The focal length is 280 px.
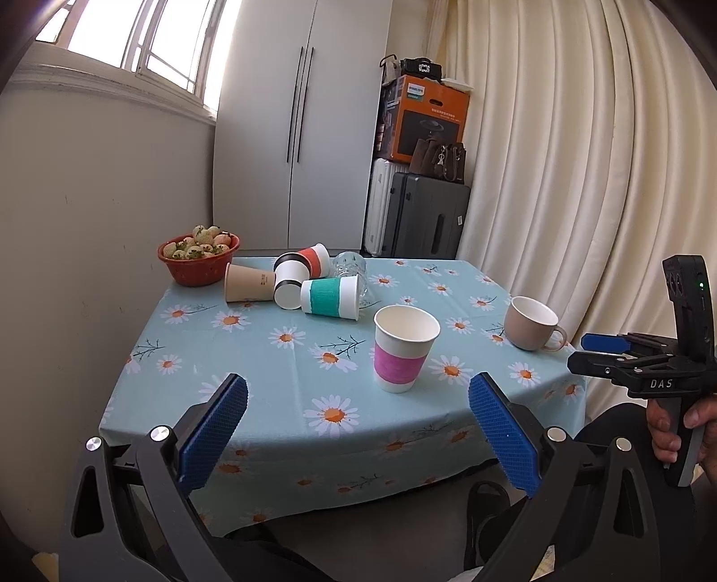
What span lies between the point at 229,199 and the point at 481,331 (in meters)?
1.623

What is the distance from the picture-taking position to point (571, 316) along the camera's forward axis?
803 mm

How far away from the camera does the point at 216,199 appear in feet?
4.887

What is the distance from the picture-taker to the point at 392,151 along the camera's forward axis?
54.68 inches

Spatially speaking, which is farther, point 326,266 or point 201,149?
point 201,149

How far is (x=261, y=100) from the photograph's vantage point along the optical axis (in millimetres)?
1259

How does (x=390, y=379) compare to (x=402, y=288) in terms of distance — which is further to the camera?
(x=402, y=288)

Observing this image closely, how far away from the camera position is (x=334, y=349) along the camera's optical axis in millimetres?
396

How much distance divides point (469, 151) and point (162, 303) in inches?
63.59

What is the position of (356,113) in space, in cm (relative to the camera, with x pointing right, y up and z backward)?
(-2.2, 116.4, -144.4)

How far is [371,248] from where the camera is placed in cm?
181.5

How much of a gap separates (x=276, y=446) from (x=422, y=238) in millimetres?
1336

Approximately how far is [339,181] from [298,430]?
1.650m

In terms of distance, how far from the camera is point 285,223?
1699mm

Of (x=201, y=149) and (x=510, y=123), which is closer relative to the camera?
(x=510, y=123)

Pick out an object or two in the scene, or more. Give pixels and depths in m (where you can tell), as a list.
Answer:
- red-banded cup (309, 258): 0.540 m
- blue daisy cloth (291, 358): 0.366 m
- brown cup (249, 283): 0.446 m
- pink band (399, 367)
- clear glass (352, 269)
- green-banded cup (330, 298): 0.433 m

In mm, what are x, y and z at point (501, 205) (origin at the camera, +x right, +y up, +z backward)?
(684, 456, -1164)

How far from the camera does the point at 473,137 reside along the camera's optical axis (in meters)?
1.298
